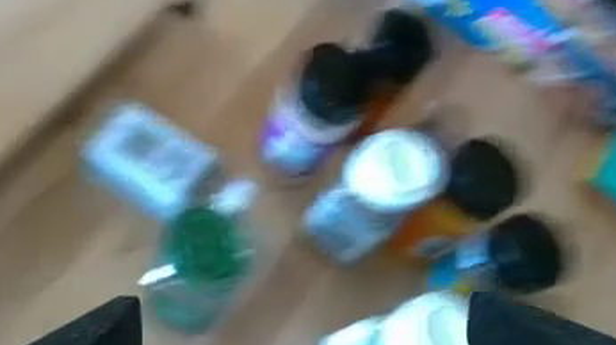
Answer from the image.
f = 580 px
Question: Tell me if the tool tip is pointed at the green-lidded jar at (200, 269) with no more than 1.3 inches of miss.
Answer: no

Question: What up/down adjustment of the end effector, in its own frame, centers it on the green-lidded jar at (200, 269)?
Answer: 2.3 inches down

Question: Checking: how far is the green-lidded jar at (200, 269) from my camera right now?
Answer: around 10.7 inches

